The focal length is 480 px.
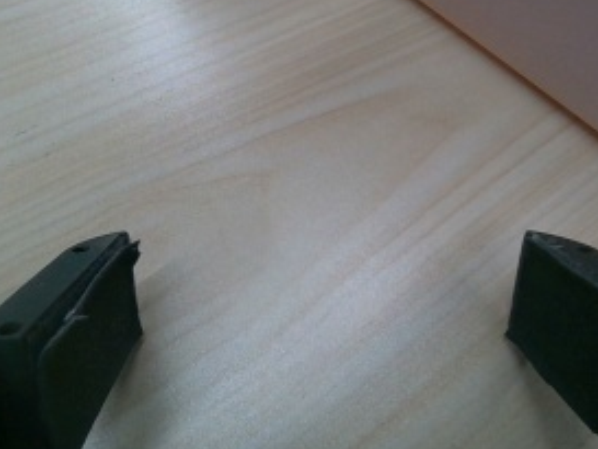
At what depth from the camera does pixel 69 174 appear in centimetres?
12.0

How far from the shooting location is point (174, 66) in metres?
0.14

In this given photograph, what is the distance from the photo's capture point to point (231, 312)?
0.10 metres

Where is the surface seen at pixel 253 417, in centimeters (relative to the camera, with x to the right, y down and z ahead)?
(-0.9, 3.8, 9.4)

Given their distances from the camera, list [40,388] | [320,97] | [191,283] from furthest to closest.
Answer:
[320,97] > [191,283] > [40,388]

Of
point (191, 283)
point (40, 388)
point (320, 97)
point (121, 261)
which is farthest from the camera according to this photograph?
point (320, 97)

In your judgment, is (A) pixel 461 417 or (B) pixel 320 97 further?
(B) pixel 320 97

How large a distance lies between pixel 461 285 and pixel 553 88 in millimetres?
65

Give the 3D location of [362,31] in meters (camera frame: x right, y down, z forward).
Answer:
(0.020, -0.061, 0.151)

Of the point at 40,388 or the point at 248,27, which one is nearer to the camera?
the point at 40,388

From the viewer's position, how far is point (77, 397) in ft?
0.22

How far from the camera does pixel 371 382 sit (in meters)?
0.10

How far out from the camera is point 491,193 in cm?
12.3

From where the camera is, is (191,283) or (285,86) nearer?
(191,283)

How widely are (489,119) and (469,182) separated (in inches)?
0.92

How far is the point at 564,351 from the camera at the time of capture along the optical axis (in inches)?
3.06

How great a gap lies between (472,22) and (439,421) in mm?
112

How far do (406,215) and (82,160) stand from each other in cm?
8.4

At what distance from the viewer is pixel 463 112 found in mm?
136

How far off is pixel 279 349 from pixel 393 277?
0.03 metres

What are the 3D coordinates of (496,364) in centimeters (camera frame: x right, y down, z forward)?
(4.1, 3.0, 10.2)

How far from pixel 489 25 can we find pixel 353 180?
6.3 cm

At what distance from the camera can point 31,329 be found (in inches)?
2.35
